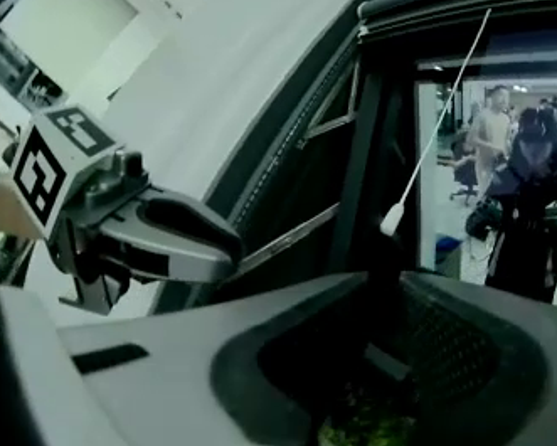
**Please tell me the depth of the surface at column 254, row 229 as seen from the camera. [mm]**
522 mm

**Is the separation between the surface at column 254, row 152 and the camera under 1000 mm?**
Yes

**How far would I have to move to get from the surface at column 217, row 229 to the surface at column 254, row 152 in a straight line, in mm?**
320 mm

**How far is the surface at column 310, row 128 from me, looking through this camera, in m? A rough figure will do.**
0.51 m

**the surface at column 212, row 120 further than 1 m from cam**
No

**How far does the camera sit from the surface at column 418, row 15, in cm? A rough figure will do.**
34 cm

